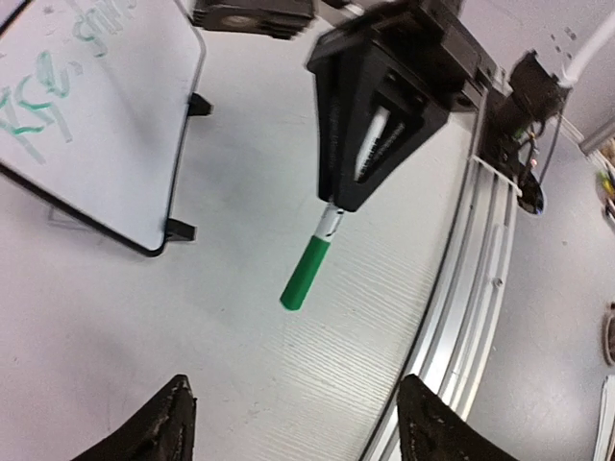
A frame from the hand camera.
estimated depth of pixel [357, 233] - 341 mm.
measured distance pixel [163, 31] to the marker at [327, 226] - 274 mm.
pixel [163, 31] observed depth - 276 mm.
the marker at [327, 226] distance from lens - 165 mm.
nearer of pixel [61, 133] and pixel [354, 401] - Pixel [61, 133].
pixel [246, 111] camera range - 376 mm.
